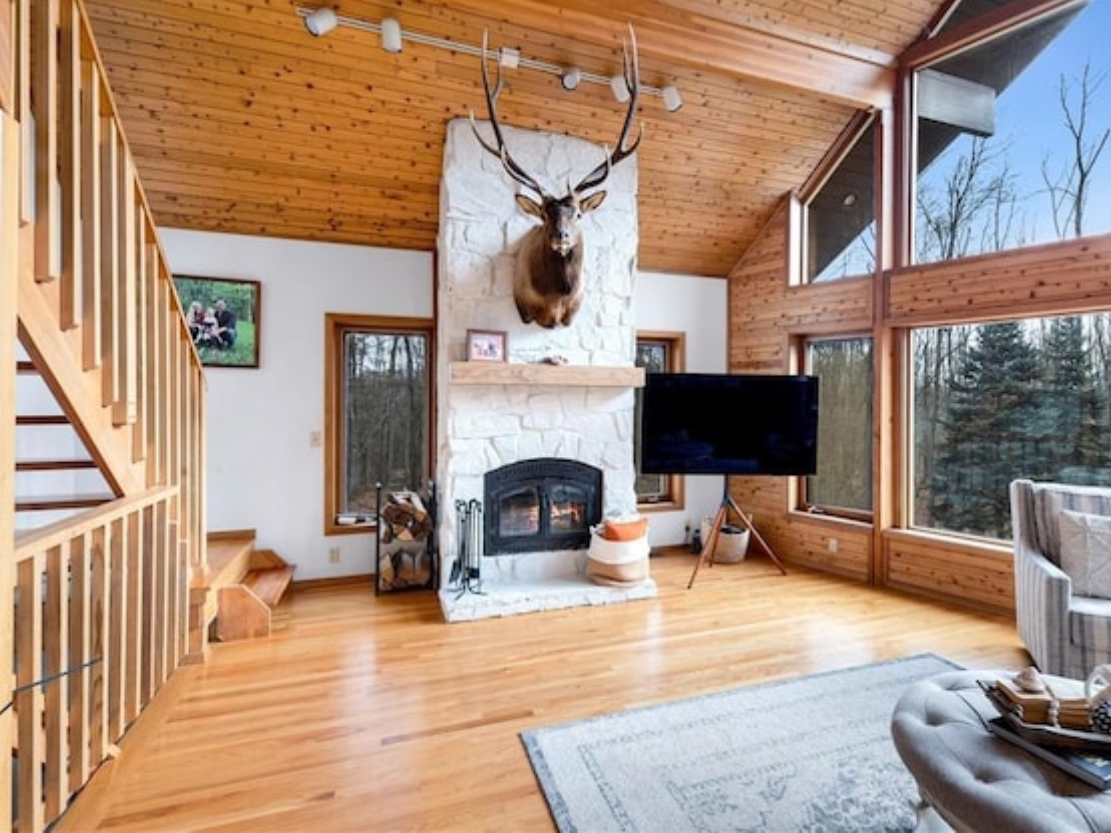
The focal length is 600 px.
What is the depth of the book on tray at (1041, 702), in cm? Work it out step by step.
Edges: (1000, 698), (1090, 713)
Real size ≈ 24.5 cm
Size in pixels = √((1090 - 1000)² + (713 - 698)²) = 91 px
Depth = focal length · real size / size in pixels = 600 · 24.5 / 91 = 161.5 cm
